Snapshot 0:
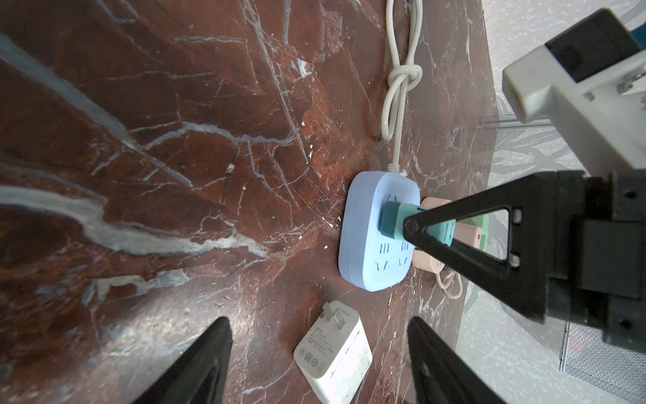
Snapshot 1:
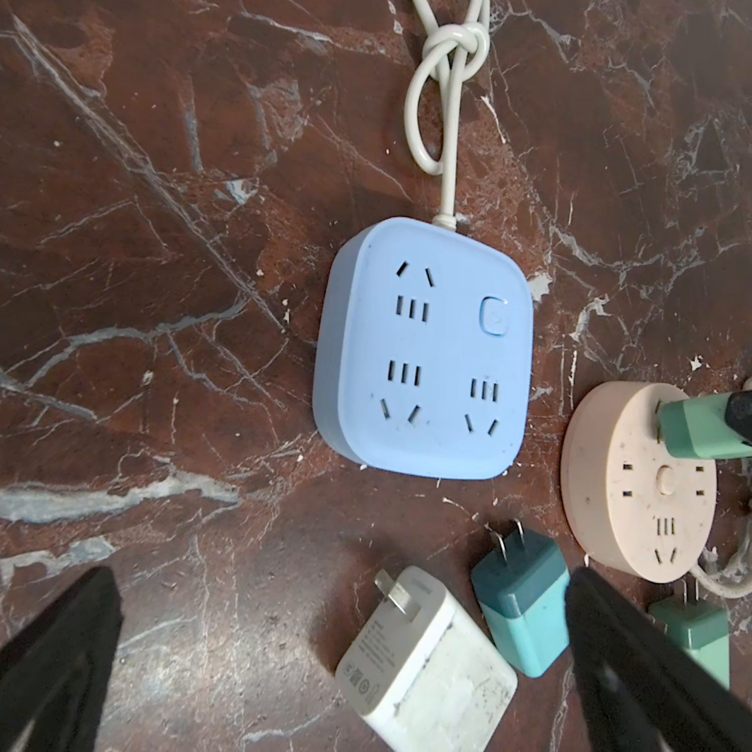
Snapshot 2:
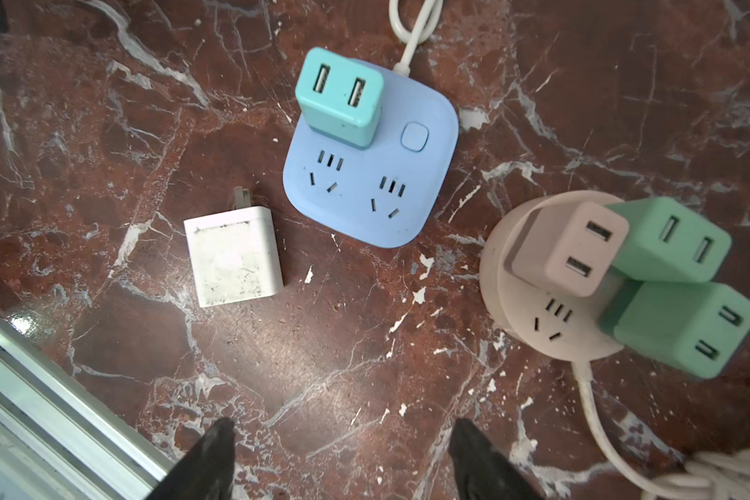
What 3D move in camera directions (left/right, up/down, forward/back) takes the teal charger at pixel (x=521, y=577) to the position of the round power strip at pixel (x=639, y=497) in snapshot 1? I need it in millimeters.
right 75 mm, up 23 mm, forward 33 mm
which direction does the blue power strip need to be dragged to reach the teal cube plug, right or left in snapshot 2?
right
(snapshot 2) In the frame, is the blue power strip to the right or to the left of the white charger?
right
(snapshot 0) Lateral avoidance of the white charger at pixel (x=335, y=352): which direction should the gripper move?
left
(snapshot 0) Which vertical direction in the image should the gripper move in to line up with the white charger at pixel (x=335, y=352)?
down
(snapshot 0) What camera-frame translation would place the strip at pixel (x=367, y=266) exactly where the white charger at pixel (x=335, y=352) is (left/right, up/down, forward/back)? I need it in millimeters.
left 27 mm, down 53 mm, back 22 mm
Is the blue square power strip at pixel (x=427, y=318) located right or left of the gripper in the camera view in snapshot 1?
right
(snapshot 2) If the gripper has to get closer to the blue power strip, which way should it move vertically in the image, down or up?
up
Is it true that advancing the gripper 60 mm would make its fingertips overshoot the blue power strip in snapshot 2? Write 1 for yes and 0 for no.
0
